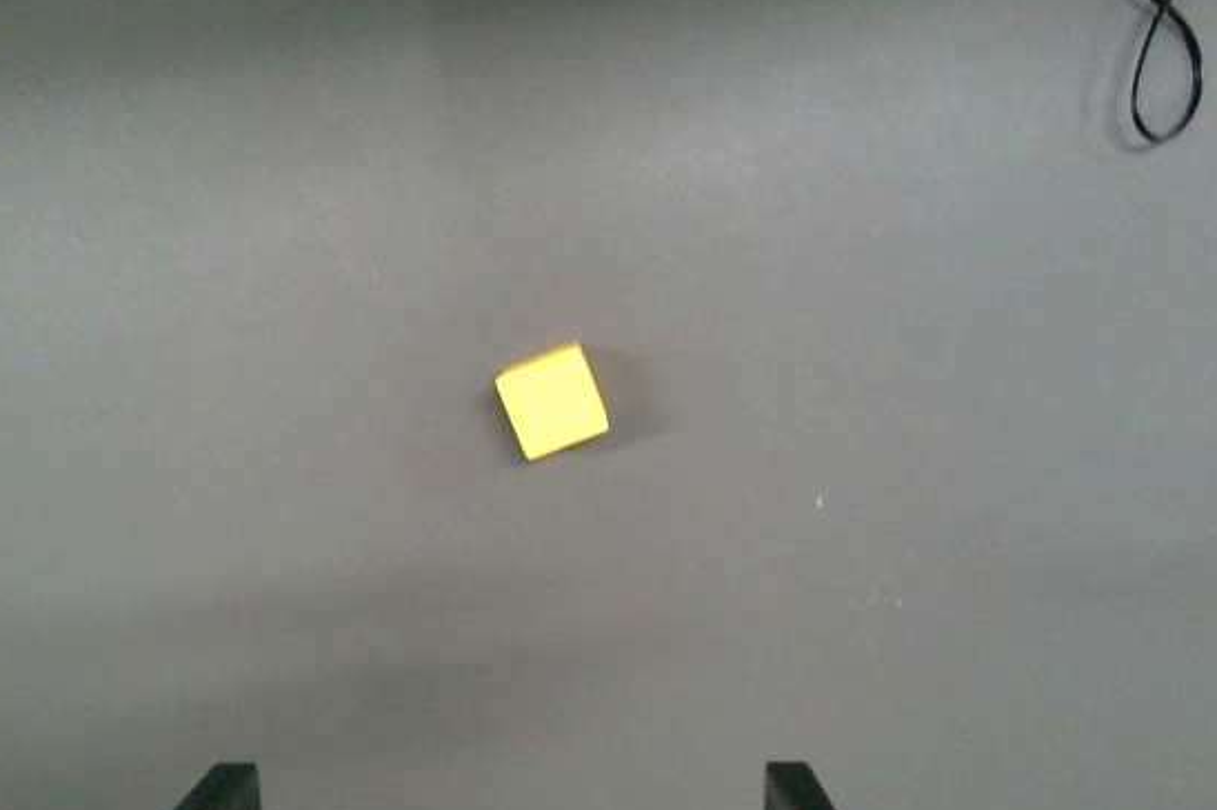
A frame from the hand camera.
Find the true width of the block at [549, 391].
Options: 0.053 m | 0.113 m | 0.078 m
0.053 m
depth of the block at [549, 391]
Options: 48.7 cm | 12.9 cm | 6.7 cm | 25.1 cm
48.7 cm
